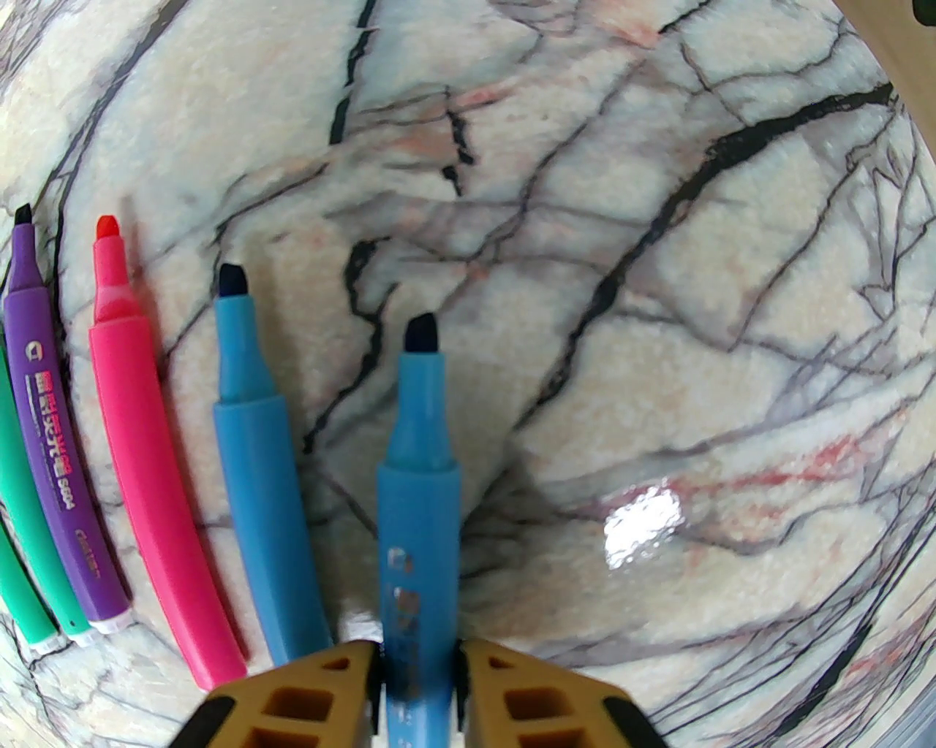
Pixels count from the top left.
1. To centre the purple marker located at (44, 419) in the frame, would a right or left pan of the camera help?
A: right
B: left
B: left
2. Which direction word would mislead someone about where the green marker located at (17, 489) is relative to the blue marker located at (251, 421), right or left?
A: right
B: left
A: right
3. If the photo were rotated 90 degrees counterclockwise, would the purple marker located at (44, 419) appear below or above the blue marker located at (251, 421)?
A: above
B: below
B: below
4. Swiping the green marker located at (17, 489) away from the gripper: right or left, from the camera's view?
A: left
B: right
A: left
